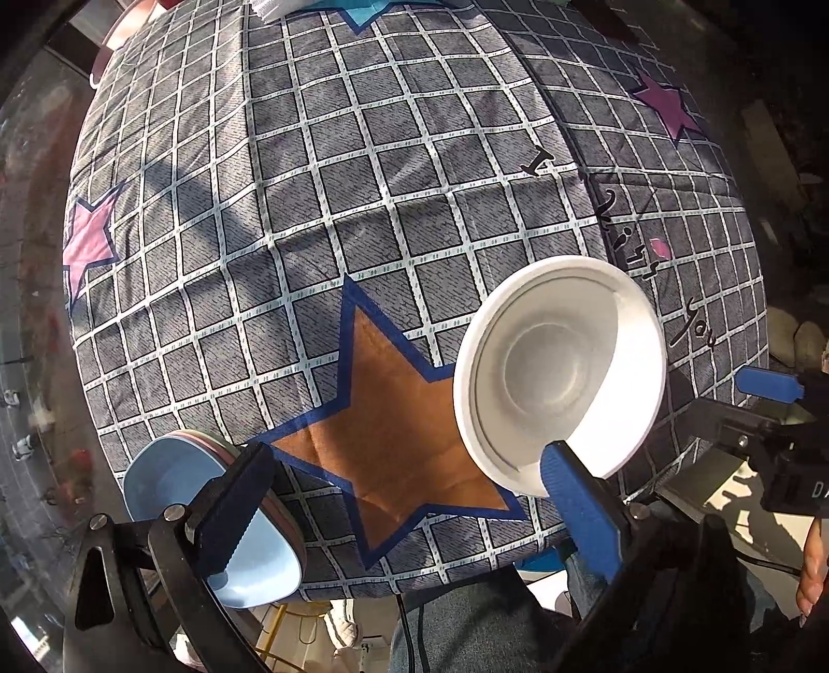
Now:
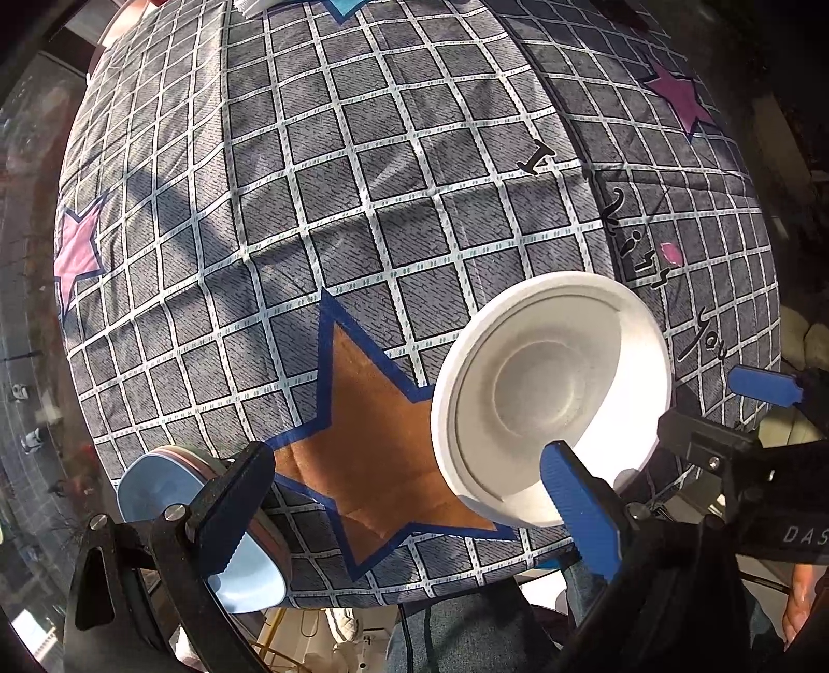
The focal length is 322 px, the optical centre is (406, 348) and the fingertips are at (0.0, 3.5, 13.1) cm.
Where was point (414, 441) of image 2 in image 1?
[429, 421]
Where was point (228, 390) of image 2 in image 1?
[246, 373]
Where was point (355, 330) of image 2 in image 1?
[376, 313]
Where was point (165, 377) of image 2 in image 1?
[180, 363]
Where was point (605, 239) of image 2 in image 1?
[600, 233]
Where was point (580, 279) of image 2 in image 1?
[582, 262]
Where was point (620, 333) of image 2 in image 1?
[617, 317]
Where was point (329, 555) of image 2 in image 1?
[343, 542]
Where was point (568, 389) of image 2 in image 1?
[571, 371]
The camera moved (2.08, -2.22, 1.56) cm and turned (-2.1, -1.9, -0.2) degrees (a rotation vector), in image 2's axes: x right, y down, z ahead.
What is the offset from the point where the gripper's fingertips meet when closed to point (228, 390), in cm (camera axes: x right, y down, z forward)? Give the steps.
Same point in image 1: (246, 373)
Lens distortion: too large to triangulate
Estimated depth ~ 22.9 cm
Right of the camera ~ -14.4 cm
Down from the camera ~ 3.3 cm
Offset = (right, down, depth) - fingertips = (-14.4, 3.3, 22.9) - (0.0, 3.5, 13.1) = (-14.4, -0.2, 9.8) cm
Between the fingers? no
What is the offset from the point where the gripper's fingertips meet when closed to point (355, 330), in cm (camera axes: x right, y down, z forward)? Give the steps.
Same point in image 1: (376, 313)
Lens distortion: small
Without the rotation = (376, 313) rotated by (2.1, 1.9, 0.2) degrees = (387, 301)
Disparity in x = 387 - 355 = 32 px
Pixels from centre = 387 - 406 = -19 px
Depth = (focal length * move right - pixels from centre * move ahead) / disparity = (322 * 2.08 - (-19) * 1.56) / 32 = (669.76 - (-29.64)) / 32 = 699.4 / 32 = 21.9 cm
Right of the camera = (x - centre x) * depth / focal length = (355 - 406) * 21.9 / 322 = -3.5 cm
Down from the camera = (y - centre y) * depth / focal length = (330 - 348) * 21.9 / 322 = -1.2 cm
Offset = (right, down, depth) - fingertips = (-3.5, -1.2, 21.9) - (0.0, 3.5, 13.1) = (-3.5, -4.7, 8.8) cm
Between the fingers? no
